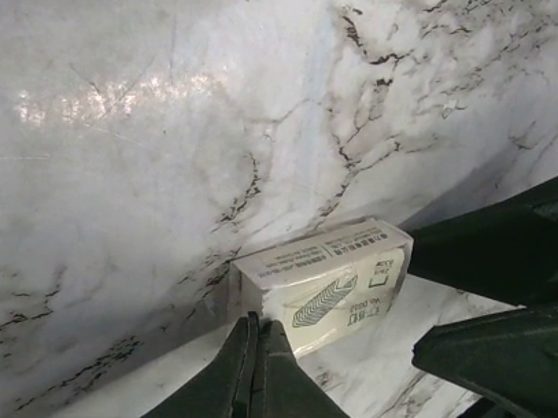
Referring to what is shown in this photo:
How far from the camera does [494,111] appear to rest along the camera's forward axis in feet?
0.660

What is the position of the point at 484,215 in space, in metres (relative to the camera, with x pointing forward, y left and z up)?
(0.184, -0.071, -0.002)

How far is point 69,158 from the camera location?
0.346 feet

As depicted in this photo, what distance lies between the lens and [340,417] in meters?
0.079

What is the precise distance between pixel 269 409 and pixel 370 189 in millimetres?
104

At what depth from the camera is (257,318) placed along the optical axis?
0.453 ft

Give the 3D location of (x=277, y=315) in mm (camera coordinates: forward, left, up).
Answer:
(144, 0, -29)

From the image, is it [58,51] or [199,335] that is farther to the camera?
[199,335]

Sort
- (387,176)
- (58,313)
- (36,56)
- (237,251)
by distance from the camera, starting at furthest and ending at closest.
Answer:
(387,176) > (237,251) > (58,313) > (36,56)

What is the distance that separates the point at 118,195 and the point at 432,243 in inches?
4.48

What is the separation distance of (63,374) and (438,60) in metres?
0.137

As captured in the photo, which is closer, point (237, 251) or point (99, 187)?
point (99, 187)

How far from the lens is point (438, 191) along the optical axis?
0.199 m

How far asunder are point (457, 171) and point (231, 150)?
107 mm

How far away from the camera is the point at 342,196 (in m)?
0.164

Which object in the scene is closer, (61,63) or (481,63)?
(61,63)

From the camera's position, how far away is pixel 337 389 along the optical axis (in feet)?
0.707

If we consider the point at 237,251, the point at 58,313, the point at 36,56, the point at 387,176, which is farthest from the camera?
the point at 387,176

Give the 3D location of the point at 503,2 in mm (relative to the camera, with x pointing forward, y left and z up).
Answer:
(177, -72, 66)

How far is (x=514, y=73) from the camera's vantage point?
7.87 inches

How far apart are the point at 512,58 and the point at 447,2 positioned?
0.049m

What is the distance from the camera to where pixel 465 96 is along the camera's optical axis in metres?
0.185

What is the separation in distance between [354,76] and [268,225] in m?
0.046
